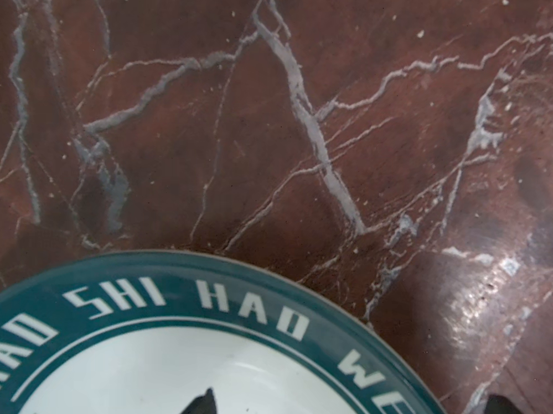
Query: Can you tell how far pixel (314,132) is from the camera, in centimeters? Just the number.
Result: 13.6
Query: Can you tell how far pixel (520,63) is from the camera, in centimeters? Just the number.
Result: 11.6
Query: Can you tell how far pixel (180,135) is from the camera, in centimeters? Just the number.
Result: 14.8
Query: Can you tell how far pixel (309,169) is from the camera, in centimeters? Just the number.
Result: 13.7
